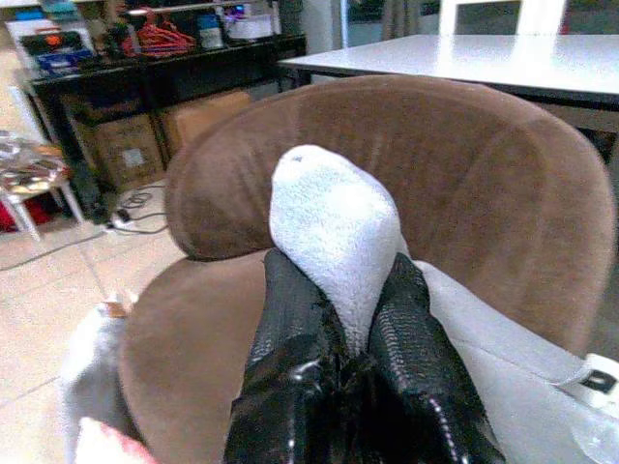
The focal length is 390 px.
camera depth of point [539, 237] = 46.4 centimeters
distance between point [555, 148] and point [423, 119] = 23.5 centimeters
depth to point [250, 243] = 92.7 centimeters
point [208, 295] z distance from camera = 77.1 centimeters
farther object (point [159, 280] | point [555, 148]) = point [159, 280]
point [423, 119] depth estimate = 71.6 centimeters
point [290, 207] observed depth = 7.8 centimeters
point [159, 280] ↔ point [208, 295] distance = 17.8 centimeters
